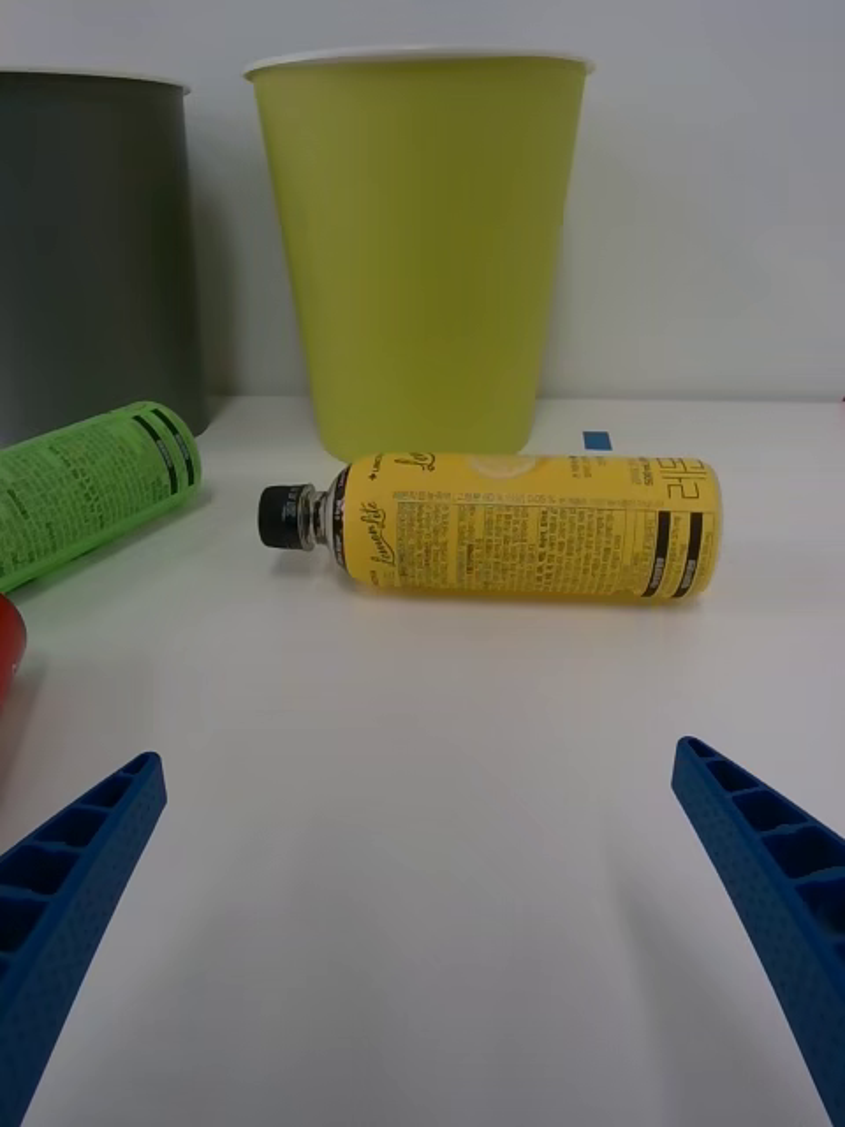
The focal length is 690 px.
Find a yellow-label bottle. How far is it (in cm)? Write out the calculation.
Location: (509, 523)
Endpoints: (259, 518), (720, 532)
Apparent span = sqrt((720 - 259)^2 + (532 - 518)^2) = 461 px
Real span ≈ 20.5 cm
Distance = focal length * real span / apparent span = 690 * 20.5 / 461 = 30.7 cm
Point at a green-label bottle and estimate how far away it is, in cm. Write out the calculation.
Location: (87, 490)
Endpoints: (58, 430), (110, 543)
Apparent span = sqrt((110 - 58)^2 + (543 - 430)^2) = 124 px
Real span ≈ 6.2 cm
Distance = focal length * real span / apparent span = 690 * 6.2 / 124 = 34.5 cm
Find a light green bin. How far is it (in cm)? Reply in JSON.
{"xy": [425, 247], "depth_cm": 38.2}
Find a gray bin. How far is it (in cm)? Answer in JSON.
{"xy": [97, 247], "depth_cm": 42.2}
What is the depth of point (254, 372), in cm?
62.2
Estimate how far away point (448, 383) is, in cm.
43.0
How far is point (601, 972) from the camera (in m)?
0.178
